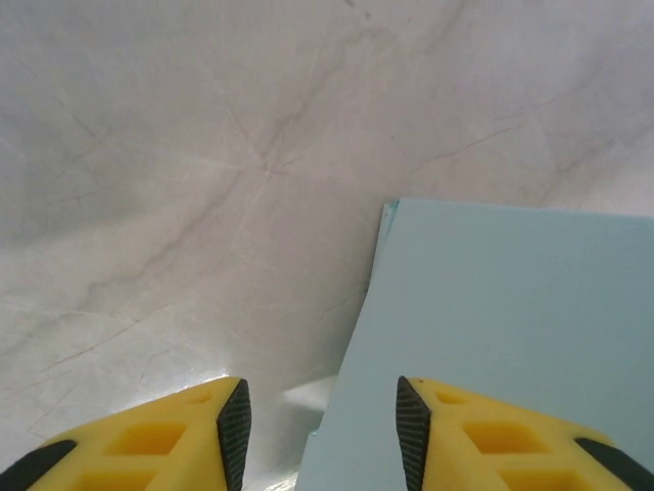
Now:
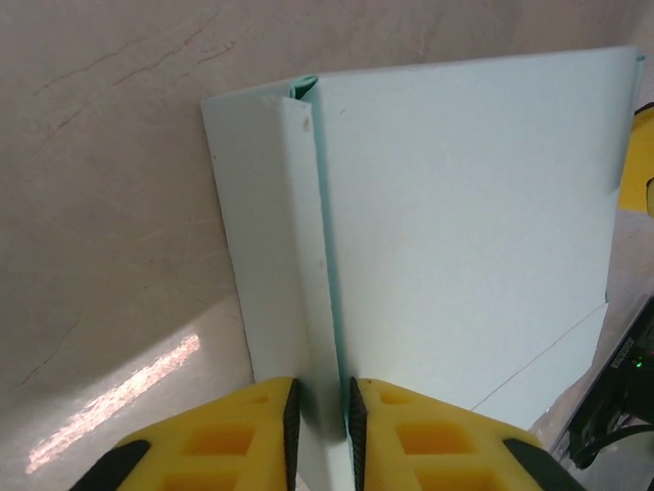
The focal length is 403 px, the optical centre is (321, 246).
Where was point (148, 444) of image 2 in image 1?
on the gripper
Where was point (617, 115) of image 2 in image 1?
out of view
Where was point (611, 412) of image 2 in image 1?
out of view
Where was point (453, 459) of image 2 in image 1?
on the gripper
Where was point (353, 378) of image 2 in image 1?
on the gripper
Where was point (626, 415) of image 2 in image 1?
out of view
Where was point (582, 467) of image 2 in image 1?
out of view
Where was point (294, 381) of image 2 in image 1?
on the gripper
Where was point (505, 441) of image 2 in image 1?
on the gripper
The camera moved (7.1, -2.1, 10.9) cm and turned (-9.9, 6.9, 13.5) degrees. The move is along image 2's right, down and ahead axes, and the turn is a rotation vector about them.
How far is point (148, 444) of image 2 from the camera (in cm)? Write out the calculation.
Match in image 1: it moves with the camera, so can't triangulate
Depth ≈ 6.1 cm
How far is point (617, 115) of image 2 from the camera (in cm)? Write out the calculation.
Match in image 1: out of view, so can't triangulate
Depth ≈ 14.1 cm
